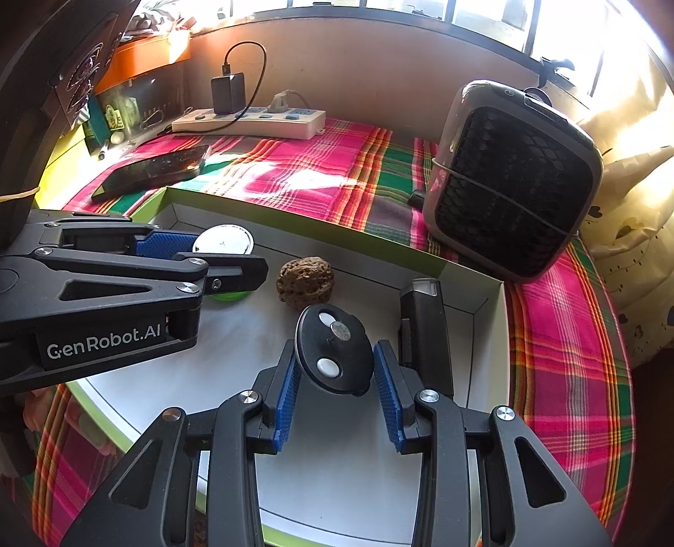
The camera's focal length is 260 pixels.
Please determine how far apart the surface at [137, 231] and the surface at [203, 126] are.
Around 307 mm.
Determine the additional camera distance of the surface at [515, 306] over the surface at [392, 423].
Around 84 mm.
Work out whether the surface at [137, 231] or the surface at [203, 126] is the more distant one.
The surface at [203, 126].
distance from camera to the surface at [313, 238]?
Around 149 mm.
